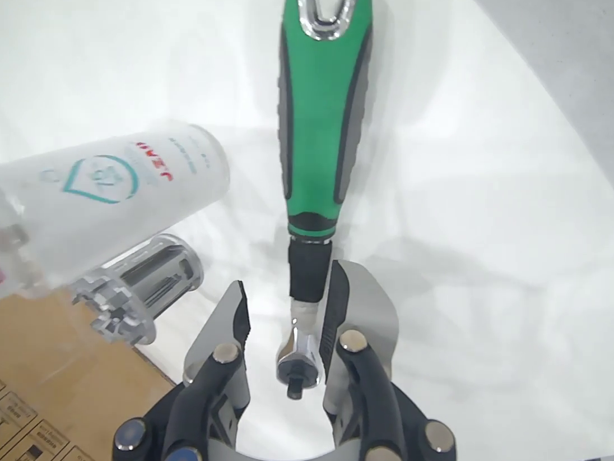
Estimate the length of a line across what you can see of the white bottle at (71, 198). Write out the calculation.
True span ~ 3.7 cm
Edges: (56, 151), (94, 267)
Apparent span = sqrt((94 - 56)**2 + (267 - 151)**2) = 122 px
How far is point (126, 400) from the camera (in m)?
0.279
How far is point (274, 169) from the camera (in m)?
0.126
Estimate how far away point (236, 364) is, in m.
0.082
